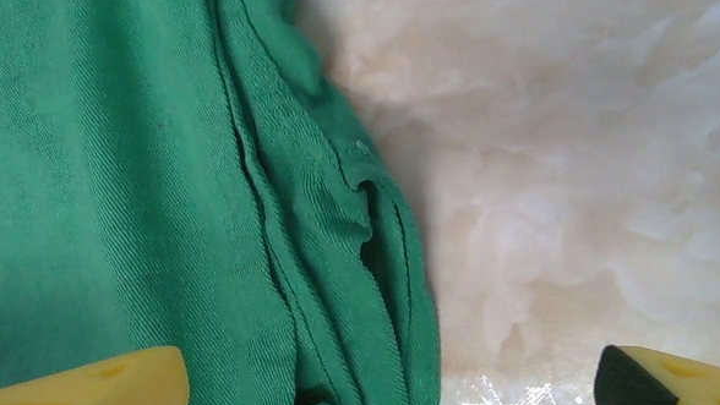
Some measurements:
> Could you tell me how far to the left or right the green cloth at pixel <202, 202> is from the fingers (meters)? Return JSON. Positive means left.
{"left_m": 0.077}
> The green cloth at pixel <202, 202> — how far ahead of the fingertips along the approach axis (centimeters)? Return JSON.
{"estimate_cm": 10.5}
